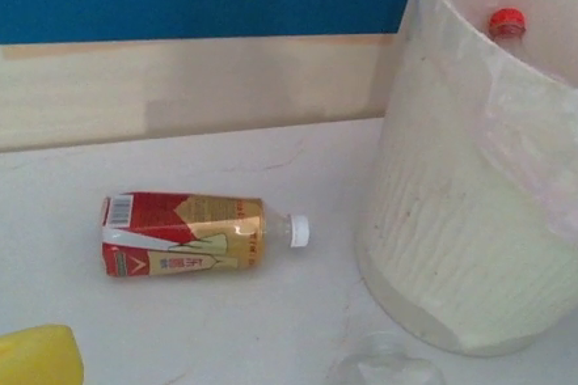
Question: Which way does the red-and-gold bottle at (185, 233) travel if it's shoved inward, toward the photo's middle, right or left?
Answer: Right.

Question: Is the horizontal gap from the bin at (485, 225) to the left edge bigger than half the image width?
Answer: Yes.

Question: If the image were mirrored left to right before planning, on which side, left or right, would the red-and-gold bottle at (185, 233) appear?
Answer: Right.

